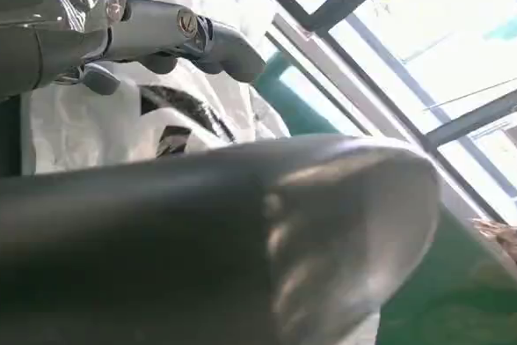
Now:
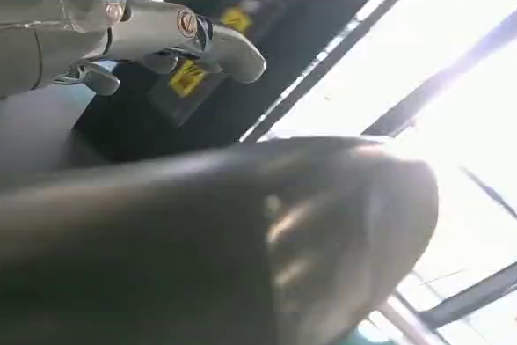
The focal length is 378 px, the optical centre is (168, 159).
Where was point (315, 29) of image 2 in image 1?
out of view
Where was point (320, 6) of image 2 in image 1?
out of view
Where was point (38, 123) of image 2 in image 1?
out of view
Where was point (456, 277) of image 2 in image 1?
[467, 100]
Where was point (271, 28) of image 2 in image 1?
out of view
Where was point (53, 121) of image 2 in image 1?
out of view
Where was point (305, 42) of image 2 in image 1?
out of view
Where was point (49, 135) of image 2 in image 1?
out of view
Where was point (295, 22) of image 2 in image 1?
out of view
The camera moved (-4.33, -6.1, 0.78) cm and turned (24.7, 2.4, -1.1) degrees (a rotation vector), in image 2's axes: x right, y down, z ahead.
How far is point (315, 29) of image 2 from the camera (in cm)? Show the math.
In image 1: out of view, so can't triangulate
Depth ≈ 32.5 cm
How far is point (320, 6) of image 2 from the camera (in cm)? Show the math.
In image 1: out of view, so can't triangulate
Depth ≈ 32.0 cm
